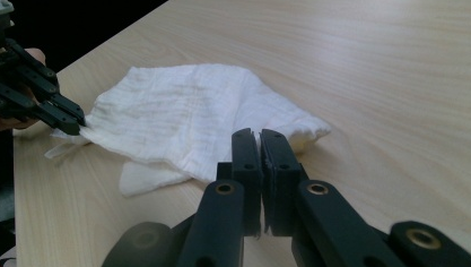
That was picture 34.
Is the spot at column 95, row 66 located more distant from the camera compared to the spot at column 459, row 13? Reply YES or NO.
YES

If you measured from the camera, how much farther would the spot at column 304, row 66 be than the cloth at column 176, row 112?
approximately 4.5 cm

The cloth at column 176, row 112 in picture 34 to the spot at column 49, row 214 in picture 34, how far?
approximately 16.1 cm

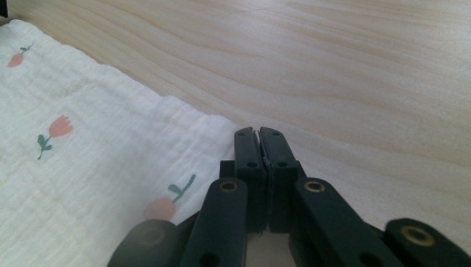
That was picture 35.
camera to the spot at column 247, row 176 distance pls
approximately 7.4 cm

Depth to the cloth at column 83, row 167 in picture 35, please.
approximately 13.2 cm

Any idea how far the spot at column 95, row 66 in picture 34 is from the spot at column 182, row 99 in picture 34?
approximately 33.4 cm

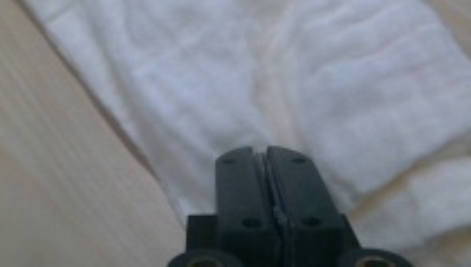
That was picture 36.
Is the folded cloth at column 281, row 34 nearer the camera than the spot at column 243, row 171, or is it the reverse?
the spot at column 243, row 171

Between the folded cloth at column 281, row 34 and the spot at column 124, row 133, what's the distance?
approximately 4.8 cm

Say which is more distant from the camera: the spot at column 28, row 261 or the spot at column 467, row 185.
the spot at column 28, row 261

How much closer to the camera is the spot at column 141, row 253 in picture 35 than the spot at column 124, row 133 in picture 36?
7.7 cm

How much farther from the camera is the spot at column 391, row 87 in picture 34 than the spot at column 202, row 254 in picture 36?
12.7 cm

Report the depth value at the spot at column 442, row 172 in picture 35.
approximately 9.5 cm

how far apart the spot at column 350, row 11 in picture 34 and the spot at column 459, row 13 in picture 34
approximately 10.1 cm

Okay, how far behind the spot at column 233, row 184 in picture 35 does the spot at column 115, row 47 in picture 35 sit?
approximately 10.5 cm

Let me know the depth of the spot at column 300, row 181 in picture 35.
approximately 7.1 cm

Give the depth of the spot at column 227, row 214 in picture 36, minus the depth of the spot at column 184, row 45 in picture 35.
-8.2 cm

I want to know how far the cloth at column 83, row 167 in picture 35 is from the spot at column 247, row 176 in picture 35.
approximately 10.5 cm

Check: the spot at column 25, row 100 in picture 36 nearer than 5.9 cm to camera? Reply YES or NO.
NO

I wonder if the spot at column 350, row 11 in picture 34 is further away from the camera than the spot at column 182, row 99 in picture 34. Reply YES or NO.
YES

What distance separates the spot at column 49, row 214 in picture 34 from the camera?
approximately 23.0 cm

